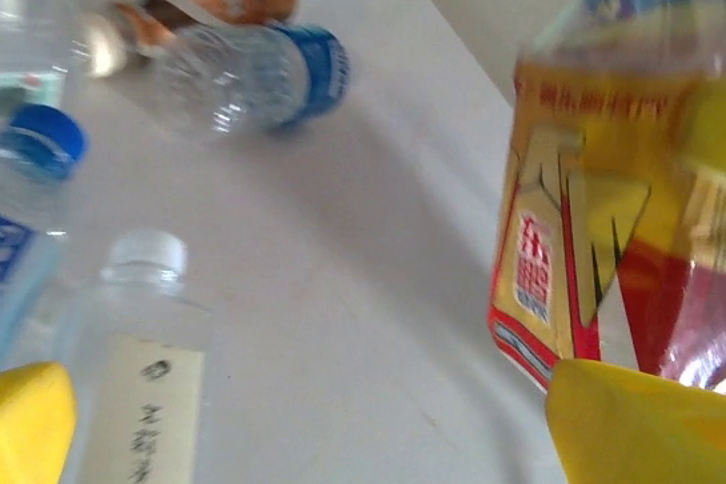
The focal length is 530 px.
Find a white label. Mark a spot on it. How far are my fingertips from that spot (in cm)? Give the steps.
Where the fingertips would meet: at (309, 389), depth ≈ 9.4 cm
White label: at (141, 448), depth ≈ 15.4 cm
Ahead = object depth - fingertip depth = 15.4 - 9.4 = 6.0 cm
Right of the fingertips ≈ -4.8 cm
Down from the fingertips ≈ 4.0 cm
Straight-line distance = √(ahead² + right² + down²) = √(6.0² + (-4.8)² + 4.0²) = 8.7 cm
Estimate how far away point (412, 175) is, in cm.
43.5
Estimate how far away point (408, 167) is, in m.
0.439
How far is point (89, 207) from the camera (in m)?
0.252
